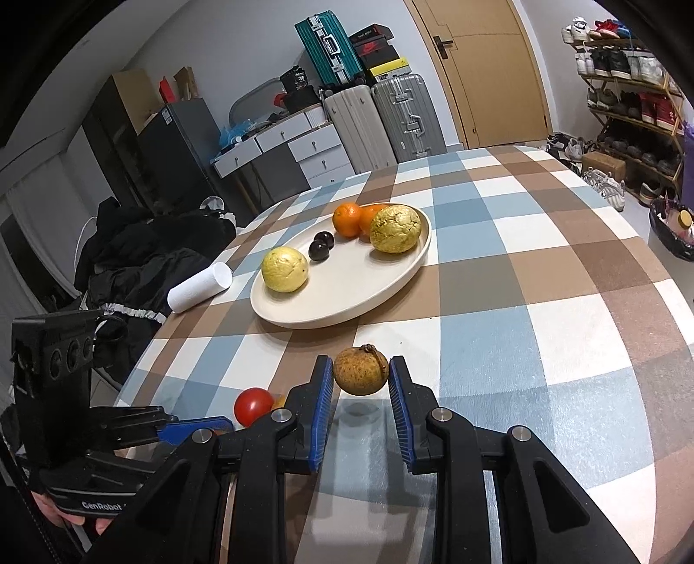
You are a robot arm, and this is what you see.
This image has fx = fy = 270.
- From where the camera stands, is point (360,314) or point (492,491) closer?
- Point (492,491), it seems.
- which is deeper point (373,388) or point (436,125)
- Point (436,125), by depth.
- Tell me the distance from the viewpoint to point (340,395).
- The depth is 17.8 centimetres.
